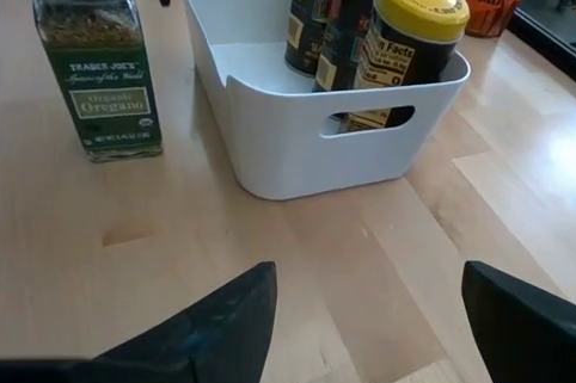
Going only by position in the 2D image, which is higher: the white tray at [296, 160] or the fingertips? The white tray at [296, 160]
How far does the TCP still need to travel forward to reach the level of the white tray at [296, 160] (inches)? 4.2 inches
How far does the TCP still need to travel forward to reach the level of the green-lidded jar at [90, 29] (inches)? 3.7 inches
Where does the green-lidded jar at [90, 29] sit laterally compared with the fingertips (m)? Left by 0.122 meters
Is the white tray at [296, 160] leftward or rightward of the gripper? Left
